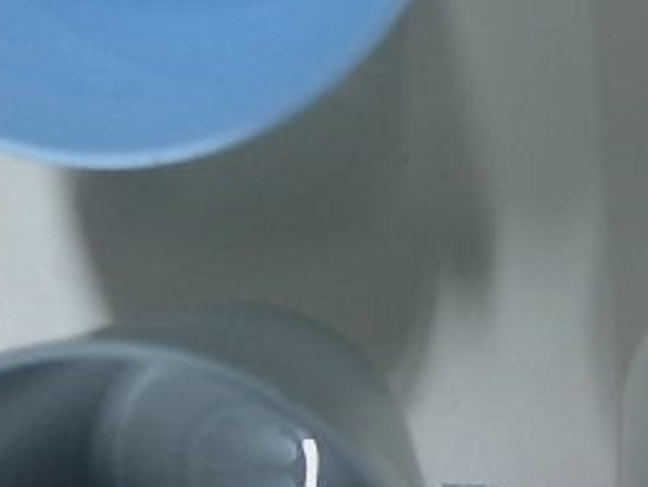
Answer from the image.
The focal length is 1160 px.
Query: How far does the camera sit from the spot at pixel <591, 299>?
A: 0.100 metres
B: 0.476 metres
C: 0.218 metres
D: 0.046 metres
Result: C
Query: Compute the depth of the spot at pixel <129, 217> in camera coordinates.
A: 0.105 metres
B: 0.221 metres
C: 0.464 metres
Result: B
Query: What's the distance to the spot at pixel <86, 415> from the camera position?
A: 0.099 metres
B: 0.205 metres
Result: B
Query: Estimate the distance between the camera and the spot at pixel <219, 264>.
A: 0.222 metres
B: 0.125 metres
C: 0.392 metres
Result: A
